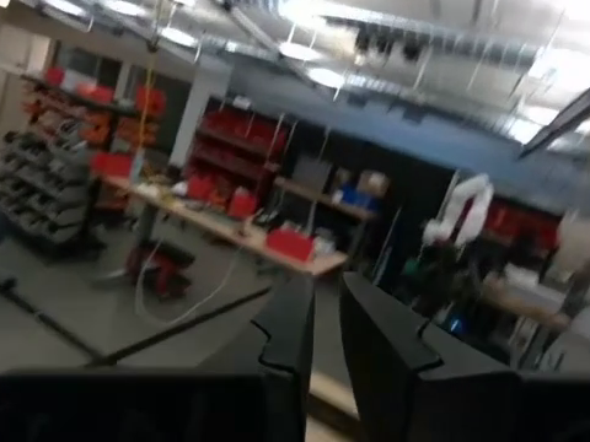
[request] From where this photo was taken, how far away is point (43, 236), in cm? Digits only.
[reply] 313.2
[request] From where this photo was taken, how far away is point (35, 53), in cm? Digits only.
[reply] 444.7
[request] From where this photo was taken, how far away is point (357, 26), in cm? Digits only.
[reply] 381.5
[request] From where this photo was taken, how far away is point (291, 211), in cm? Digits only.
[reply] 472.9
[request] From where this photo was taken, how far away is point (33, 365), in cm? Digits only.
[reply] 200.3
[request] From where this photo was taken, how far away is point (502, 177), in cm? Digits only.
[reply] 454.8
